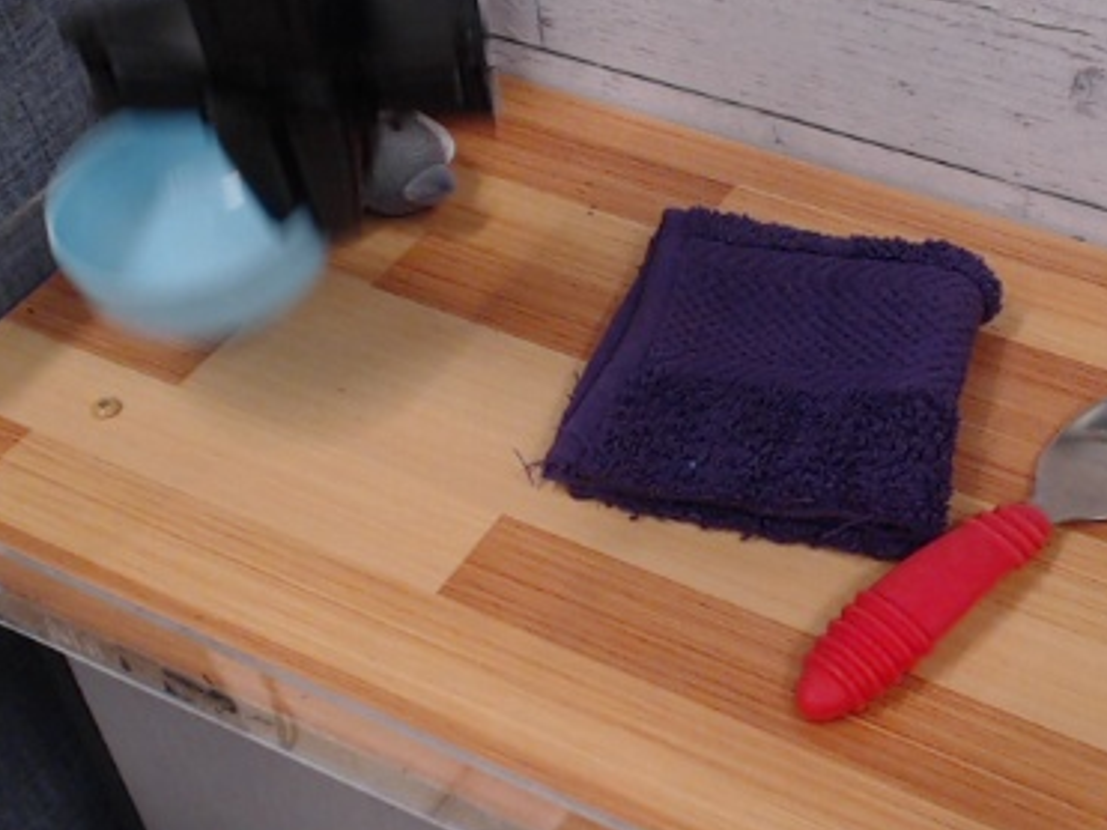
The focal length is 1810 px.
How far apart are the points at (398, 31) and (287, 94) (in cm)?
3.6
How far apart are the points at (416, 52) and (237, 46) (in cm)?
4.1
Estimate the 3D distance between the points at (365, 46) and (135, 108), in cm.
6.8
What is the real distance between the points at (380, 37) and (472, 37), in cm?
2.2
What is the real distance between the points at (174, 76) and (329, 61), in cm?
4.7
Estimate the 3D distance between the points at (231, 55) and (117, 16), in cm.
3.2
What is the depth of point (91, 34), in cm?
43.2
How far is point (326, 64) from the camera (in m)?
0.430
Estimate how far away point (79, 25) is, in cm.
43.3
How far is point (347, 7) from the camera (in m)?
0.436
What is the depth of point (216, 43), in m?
0.425
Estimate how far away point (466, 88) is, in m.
0.446
